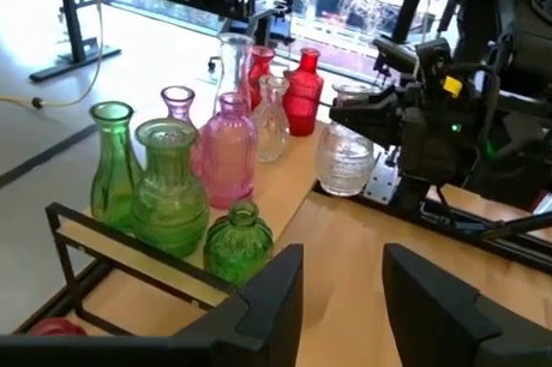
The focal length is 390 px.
From the camera's view, if the gripper moved a little rightward, would the space between it and the pink vase at <228, 132> get smaller or larger?
Larger

From the wrist camera's view, which side of the green vase at <239, 235> faces toward the gripper: left or right?
Right

